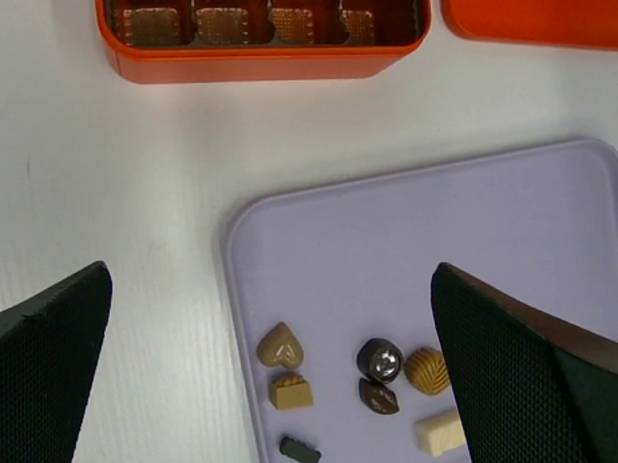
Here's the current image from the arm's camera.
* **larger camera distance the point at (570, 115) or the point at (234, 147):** the point at (570, 115)
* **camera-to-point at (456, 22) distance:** 36.0 centimeters
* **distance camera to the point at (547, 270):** 39.5 centimeters
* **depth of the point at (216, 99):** 32.2 centimeters
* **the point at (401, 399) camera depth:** 36.3 centimeters
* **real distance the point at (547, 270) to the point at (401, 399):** 14.4 centimeters
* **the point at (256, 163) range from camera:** 33.1 centimeters
